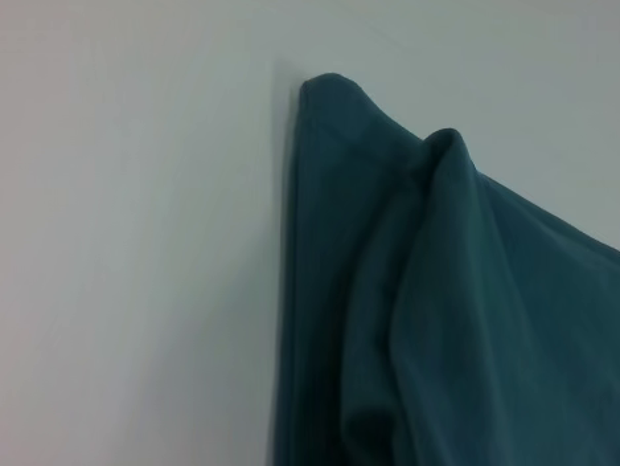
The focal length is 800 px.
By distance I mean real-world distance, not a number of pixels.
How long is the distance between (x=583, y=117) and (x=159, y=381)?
0.309 meters

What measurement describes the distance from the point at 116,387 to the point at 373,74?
18.2 cm

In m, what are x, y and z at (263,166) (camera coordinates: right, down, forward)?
(-0.015, -0.022, 0.270)

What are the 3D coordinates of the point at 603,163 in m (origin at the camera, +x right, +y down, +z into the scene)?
(0.153, -0.036, 0.423)

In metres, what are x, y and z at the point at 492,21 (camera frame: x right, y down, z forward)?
(0.094, -0.109, 0.421)

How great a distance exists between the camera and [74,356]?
19.9 cm

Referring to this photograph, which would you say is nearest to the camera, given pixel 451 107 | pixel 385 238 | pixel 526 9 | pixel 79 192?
pixel 79 192

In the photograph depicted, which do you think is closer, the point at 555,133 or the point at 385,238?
the point at 385,238

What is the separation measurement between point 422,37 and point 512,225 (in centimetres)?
9.8

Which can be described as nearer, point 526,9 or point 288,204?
point 288,204

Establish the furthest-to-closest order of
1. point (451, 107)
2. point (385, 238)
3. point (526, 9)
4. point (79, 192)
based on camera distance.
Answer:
1. point (526, 9)
2. point (451, 107)
3. point (385, 238)
4. point (79, 192)

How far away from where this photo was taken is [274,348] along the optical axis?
0.780ft

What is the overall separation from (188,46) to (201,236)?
7.3cm

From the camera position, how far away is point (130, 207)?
9.07 inches

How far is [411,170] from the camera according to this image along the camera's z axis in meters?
0.313

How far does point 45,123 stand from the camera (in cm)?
22.6

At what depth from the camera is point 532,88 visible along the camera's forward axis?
0.413m

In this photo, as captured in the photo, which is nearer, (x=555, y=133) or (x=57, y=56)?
(x=57, y=56)

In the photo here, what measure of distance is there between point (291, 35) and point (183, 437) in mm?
168

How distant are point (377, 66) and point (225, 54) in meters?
0.078

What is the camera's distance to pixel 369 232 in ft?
0.945

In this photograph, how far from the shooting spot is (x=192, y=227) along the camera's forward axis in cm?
24.0

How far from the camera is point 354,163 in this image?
0.989 ft
